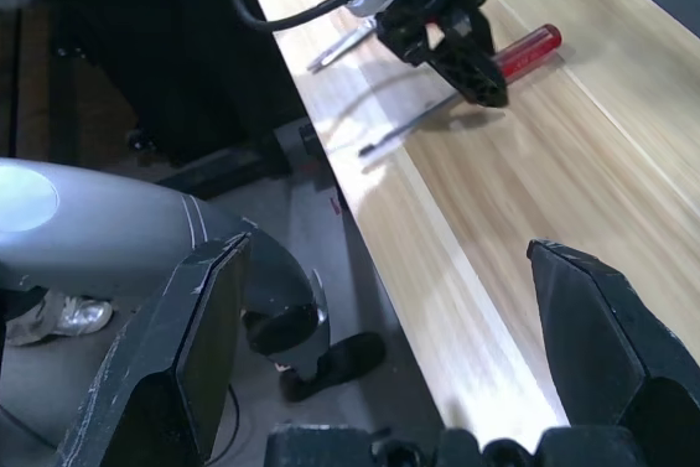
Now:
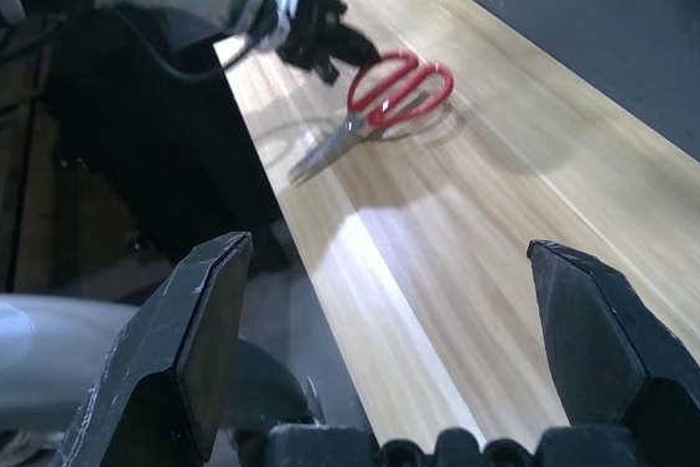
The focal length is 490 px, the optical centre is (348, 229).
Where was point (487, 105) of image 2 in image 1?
out of view
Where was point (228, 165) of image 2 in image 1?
[233, 61]
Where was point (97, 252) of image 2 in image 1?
[97, 150]
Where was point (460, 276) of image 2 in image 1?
[477, 161]
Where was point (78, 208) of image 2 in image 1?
[75, 106]
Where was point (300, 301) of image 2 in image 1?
[301, 204]
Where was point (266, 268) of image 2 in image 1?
[268, 174]
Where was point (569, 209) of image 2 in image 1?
[590, 102]
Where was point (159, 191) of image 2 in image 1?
[161, 87]
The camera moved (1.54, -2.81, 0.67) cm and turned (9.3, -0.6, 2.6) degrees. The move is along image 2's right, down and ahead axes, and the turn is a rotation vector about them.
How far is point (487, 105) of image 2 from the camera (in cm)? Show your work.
In image 1: out of view, so can't triangulate
Depth ≈ 43.9 cm
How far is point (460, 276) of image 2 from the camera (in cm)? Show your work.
In image 1: (477, 161)
Lens distortion: small
Corrected for the turn = (477, 161) rotated by (-9.3, 0.6, -2.6) degrees = (480, 235)
Shift in y = 235 - 276 = -41 px
Pixels from centre = 235 - 229 = 6 px
Depth = (focal length × move down - pixels from centre × move ahead) / shift = (490 × (-2.81) - 6 × 0.67) / (-41) = (-1376.9 - 4.02) / (-41) = -1380.92 / (-41) = 33.7 cm
